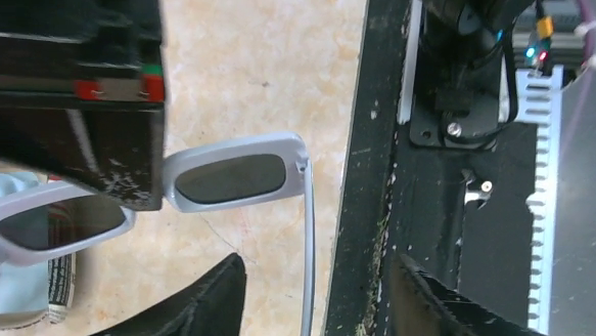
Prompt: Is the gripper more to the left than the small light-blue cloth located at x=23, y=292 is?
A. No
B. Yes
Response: A

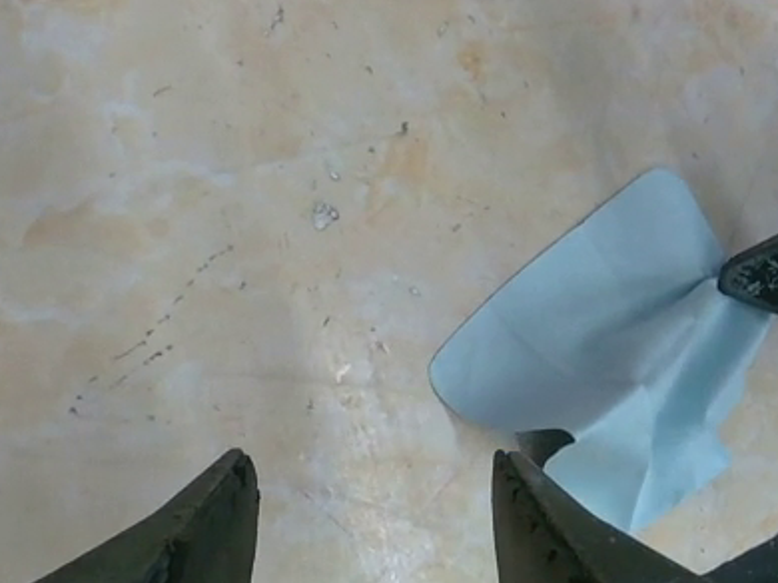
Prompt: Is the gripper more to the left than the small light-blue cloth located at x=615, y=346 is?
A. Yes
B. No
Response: A

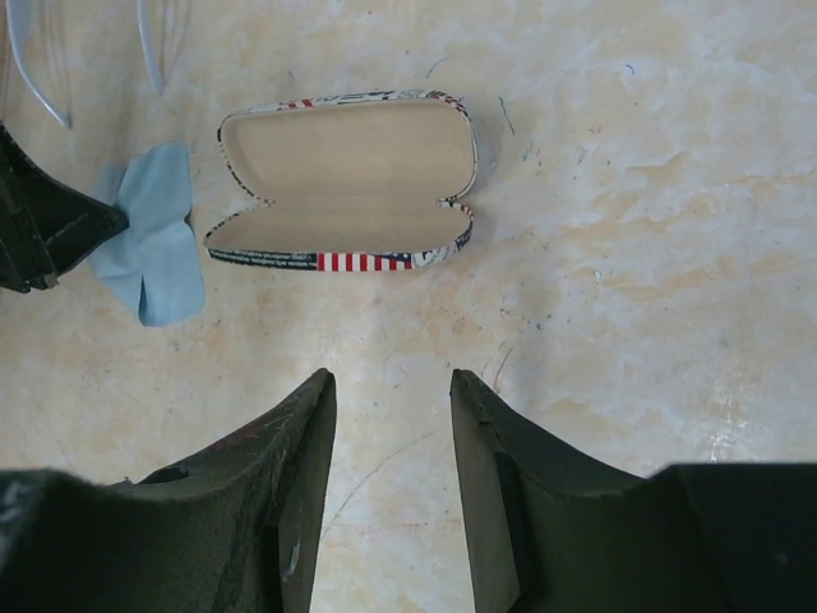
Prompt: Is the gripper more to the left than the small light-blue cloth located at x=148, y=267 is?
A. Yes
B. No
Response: B

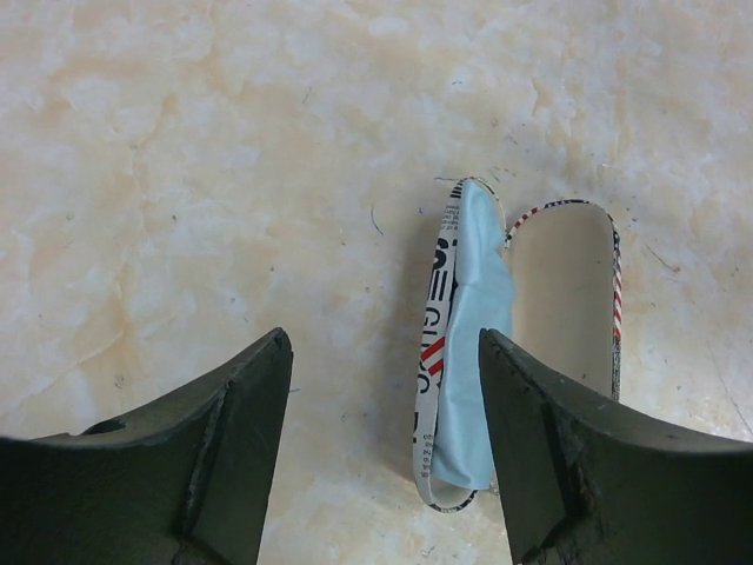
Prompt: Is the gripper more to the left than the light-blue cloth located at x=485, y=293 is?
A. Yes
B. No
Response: A

